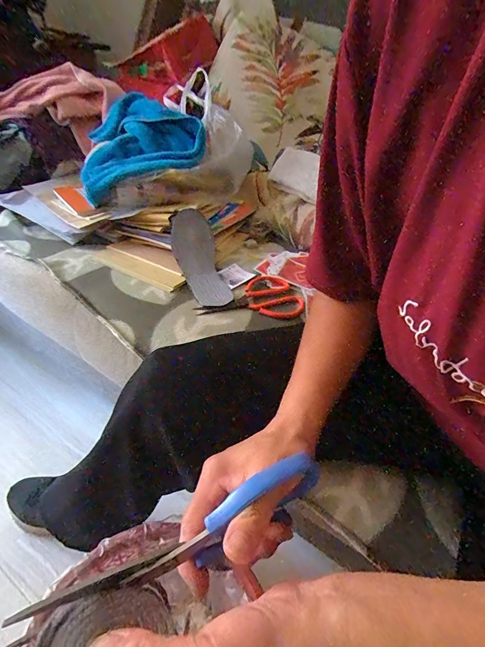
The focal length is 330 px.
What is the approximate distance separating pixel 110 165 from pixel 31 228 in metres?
0.204

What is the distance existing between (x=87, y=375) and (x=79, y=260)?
31.0cm

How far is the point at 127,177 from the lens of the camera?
63.6 centimetres

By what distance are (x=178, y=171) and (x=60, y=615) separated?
0.672 meters

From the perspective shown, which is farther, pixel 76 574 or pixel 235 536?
pixel 76 574

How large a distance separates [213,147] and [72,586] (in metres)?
0.768

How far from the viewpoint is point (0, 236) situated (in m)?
0.655

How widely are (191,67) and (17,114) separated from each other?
18.43 inches

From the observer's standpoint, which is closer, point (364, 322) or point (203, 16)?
point (364, 322)

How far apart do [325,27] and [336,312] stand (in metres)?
0.812

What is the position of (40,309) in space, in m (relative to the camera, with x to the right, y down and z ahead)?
(-0.362, -0.024, 0.596)

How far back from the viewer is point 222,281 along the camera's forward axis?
23.21 inches

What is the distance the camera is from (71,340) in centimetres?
59.8

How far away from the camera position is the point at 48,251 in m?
0.624

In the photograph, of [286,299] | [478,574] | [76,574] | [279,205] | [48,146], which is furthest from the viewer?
[48,146]

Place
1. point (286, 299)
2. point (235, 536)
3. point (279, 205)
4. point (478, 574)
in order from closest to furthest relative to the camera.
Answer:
point (235, 536) → point (478, 574) → point (286, 299) → point (279, 205)

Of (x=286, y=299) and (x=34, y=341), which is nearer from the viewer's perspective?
(x=286, y=299)

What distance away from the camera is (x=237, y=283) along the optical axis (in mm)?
586

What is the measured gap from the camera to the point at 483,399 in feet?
0.675

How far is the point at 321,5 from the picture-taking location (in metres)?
0.763

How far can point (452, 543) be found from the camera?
295 millimetres

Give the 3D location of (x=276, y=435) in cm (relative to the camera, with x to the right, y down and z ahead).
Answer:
(2.6, 8.5, 25.2)

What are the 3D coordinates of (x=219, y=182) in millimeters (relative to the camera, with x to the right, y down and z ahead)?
(-50, -310, 731)
